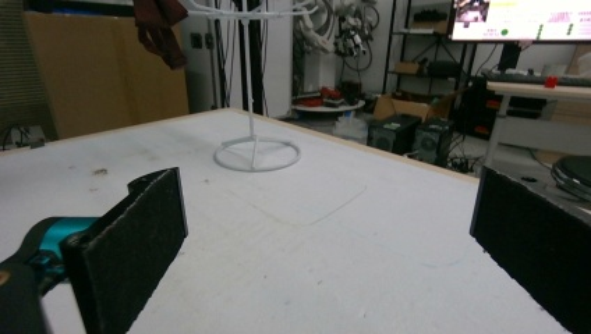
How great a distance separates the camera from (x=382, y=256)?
0.888 feet

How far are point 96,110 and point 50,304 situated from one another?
1717 mm

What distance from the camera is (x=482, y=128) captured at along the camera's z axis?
8.175 ft

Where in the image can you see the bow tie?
(159, 28)

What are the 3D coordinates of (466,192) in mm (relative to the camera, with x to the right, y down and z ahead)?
(214, 33, 377)

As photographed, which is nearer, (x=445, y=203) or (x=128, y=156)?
(x=445, y=203)

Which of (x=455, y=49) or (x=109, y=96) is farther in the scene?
(x=455, y=49)

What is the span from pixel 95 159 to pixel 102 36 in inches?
56.37

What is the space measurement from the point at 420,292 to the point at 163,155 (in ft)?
1.359

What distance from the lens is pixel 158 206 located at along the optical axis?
0.244 ft

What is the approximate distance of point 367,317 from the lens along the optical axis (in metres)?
0.213

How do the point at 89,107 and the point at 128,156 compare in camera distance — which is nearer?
the point at 128,156

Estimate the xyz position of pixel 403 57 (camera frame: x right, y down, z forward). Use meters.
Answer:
(1.114, -1.124, 3.116)

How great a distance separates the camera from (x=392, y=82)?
3.232 meters

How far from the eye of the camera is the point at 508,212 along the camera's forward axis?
74 mm

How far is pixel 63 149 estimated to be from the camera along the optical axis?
50.9 centimetres

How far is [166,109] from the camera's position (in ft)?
6.013

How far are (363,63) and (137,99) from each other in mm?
2427
